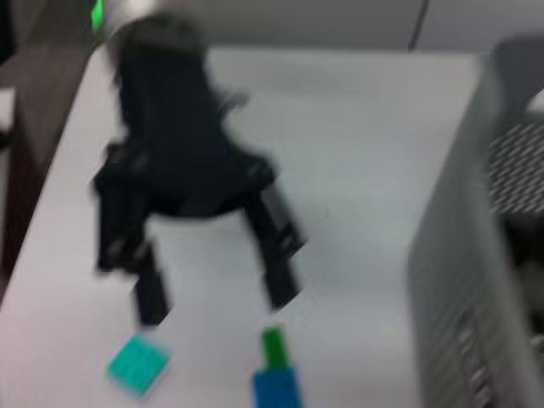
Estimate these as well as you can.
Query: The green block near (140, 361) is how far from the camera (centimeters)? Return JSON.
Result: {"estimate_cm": 35.5}
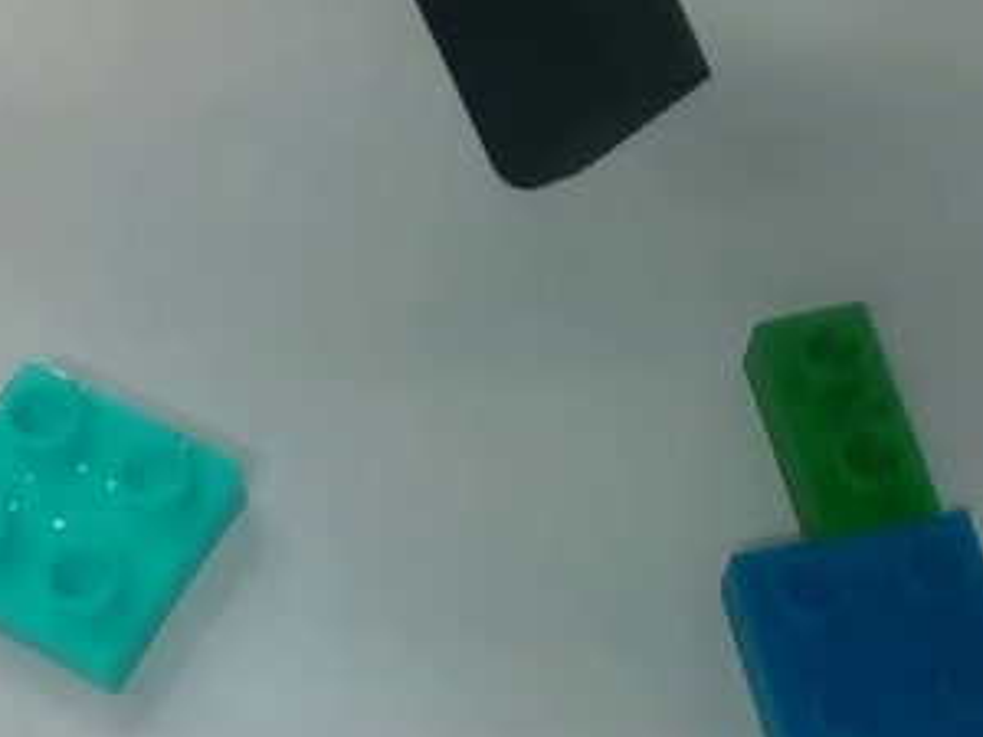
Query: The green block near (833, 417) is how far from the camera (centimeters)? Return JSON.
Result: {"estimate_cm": 24.9}
